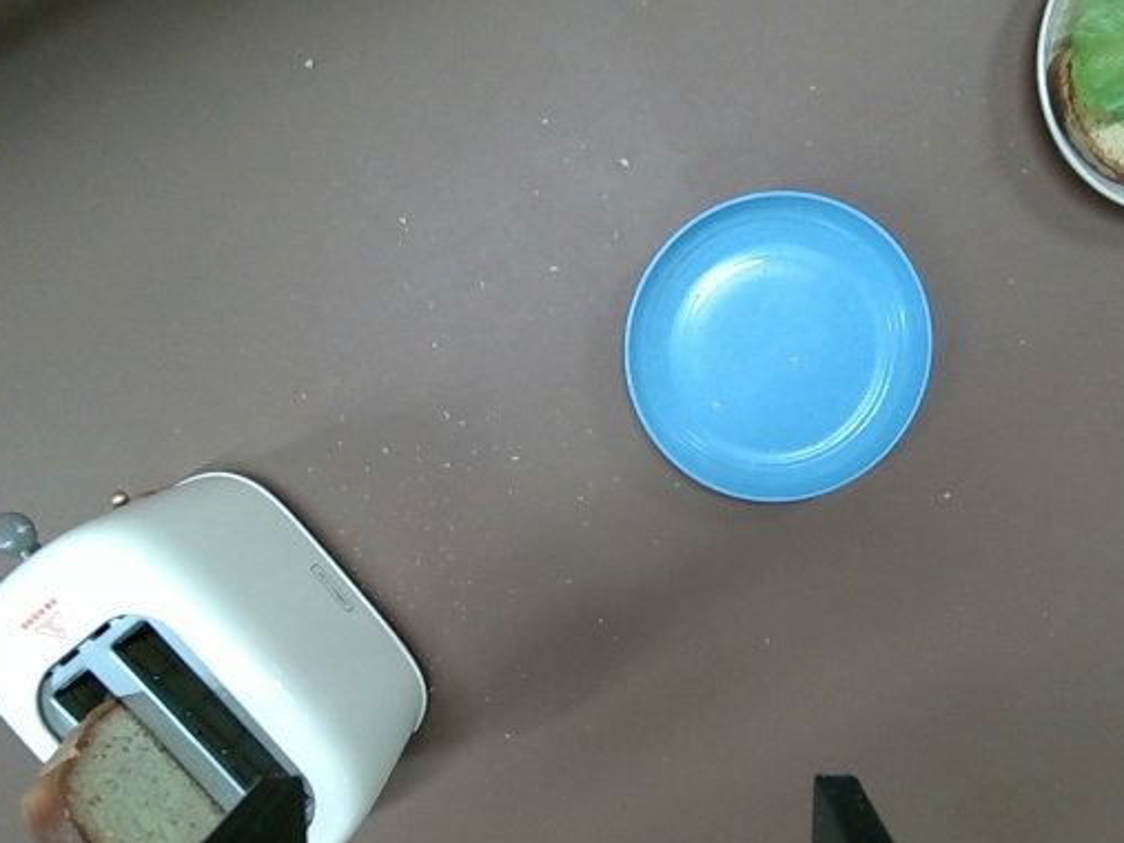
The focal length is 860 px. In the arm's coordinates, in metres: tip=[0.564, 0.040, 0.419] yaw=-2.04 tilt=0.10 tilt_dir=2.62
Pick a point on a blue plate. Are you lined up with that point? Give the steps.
Blue plate: pixel (779, 316)
Spot straight below the gripper: (605, 446)
Offset right in the picture: about 0.116 m
Offset up in the picture: about 0.086 m
Picture right, in the arm's axes = (cos(yaw), sin(yaw)) = (cos(-2.04), sin(-2.04)) = (-0.452, -0.892)
Picture up, in the arm's axes = (-sin(yaw), cos(yaw)) = (0.892, -0.452)
Move = offset right * picture right + offset up * picture up = 0.116 * (-0.452, -0.892) + 0.086 * (0.892, -0.452) = (0.024, -0.142) m
New position = tip + move = (0.564, 0.040) + (0.024, -0.142) = (0.588, -0.102) m
Length of the move = sqrt(0.024^2 + (-0.142)^2) = 0.144 m
Lined up (within 0.02 m)? 0.144 >= 0.02, so no
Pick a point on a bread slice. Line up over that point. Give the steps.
Bread slice: pixel (114, 813)
Spot straight below the gripper: (605, 446)
Offset right in the picture: about -0.229 m
Offset up in the picture: about -0.137 m
Picture right, in the arm's axes = (cos(yaw), sin(yaw)) = (cos(-2.04), sin(-2.04)) = (-0.452, -0.892)
Picture up, in the arm's axes = (-sin(yaw), cos(yaw)) = (0.892, -0.452)
Move = offset right * picture right + offset up * picture up = -0.229 * (-0.452, -0.892) + (-0.137) * (0.892, -0.452) = (-0.019, 0.266) m
New position = tip + move = (0.564, 0.040) + (-0.019, 0.266) = (0.545, 0.306) m
Length of the move = sqrt((-0.019)^2 + 0.266^2) = 0.267 m
Already lined up (within 0.02 m)? 0.267 >= 0.02, so no
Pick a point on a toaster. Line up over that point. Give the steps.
Toaster: pixel (193, 604)
Spot straight below the gripper: (605, 446)
Offset right in the picture: about -0.208 m
Offset up in the picture: about -0.054 m
Picture right, in the arm's axes = (cos(yaw), sin(yaw)) = (cos(-2.04), sin(-2.04)) = (-0.452, -0.892)
Picture up, in the arm's axes = (-sin(yaw), cos(yaw)) = (0.892, -0.452)
Move = offset right * picture right + offset up * picture up = -0.208 * (-0.452, -0.892) + (-0.054) * (0.892, -0.452) = (0.046, 0.210) m
New position = tip + move = (0.564, 0.040) + (0.046, 0.210) = (0.610, 0.250) m
Length of the move = sqrt(0.046^2 + 0.210^2) = 0.215 m
Already lined up (within 0.02 m)? 0.215 >= 0.02, so no
